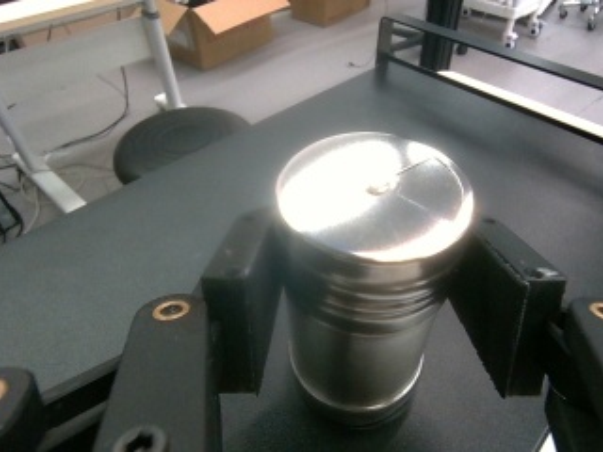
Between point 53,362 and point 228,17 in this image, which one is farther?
point 228,17

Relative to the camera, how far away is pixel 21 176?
153.6cm

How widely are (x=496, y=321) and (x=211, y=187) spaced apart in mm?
154

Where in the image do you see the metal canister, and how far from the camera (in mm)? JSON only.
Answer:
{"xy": [370, 283], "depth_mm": 64}

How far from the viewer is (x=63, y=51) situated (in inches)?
53.79

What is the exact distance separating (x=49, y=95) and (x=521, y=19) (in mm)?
2722

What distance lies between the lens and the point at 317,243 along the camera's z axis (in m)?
0.063

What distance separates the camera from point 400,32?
7.214 ft

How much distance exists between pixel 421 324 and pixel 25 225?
1.592 meters

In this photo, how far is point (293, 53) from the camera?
2.248 metres

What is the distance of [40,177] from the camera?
147.3 cm

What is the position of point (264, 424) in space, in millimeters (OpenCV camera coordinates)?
(-11, 60, 124)

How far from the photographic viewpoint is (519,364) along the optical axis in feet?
0.238

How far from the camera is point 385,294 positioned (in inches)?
2.58

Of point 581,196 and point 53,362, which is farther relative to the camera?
point 581,196

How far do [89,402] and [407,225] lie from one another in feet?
0.192

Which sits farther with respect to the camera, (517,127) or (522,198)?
(517,127)

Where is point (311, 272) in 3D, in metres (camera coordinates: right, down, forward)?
(0.002, 0.008, 0.068)
